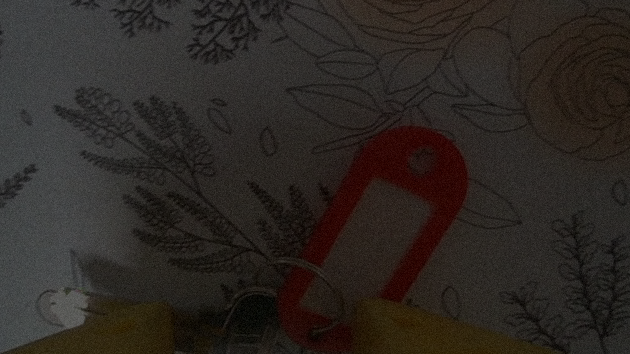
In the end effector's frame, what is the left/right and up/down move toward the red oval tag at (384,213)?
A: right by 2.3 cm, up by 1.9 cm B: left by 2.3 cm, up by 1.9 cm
A
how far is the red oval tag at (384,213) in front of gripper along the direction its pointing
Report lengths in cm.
0.8 cm
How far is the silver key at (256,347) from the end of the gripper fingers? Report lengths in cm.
1.0 cm
